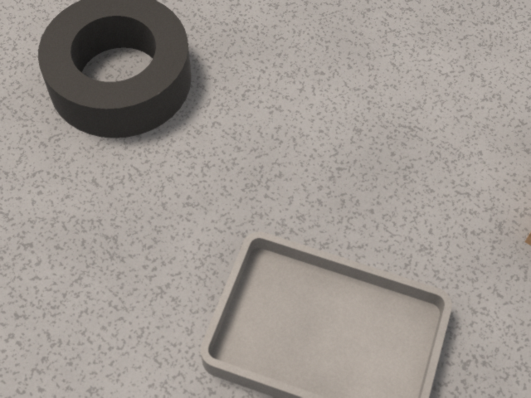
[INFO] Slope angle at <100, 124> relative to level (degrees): 90°
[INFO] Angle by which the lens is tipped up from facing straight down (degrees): 29°
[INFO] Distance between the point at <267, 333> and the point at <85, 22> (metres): 0.139 m
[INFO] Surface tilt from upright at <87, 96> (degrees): 90°
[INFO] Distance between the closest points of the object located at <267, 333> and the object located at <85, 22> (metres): 0.062 m
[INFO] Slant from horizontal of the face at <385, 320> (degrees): 0°
